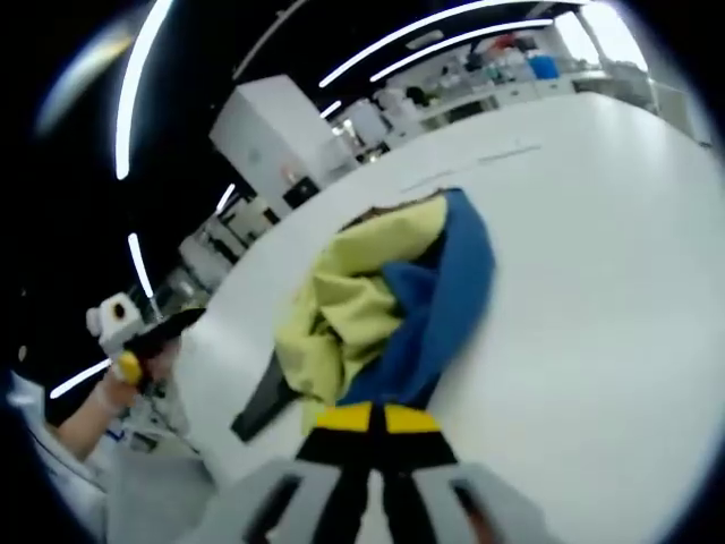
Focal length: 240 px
For the spot at pixel (x=505, y=290) versus the spot at pixel (x=494, y=121), the deeper object is the spot at pixel (x=494, y=121).
From the lens, the spot at pixel (x=188, y=408) is about 37.7 centimeters away.
The spot at pixel (x=526, y=435) lies at roughly 8.8 centimeters from the camera.
The spot at pixel (x=256, y=166) sits 253.3 centimeters from the camera.
Looking at the spot at pixel (x=203, y=396) and the spot at pixel (x=427, y=155), the one further back is the spot at pixel (x=427, y=155).
distance from the spot at pixel (x=256, y=166) to the spot at pixel (x=188, y=408) is roughly 311.7 centimeters
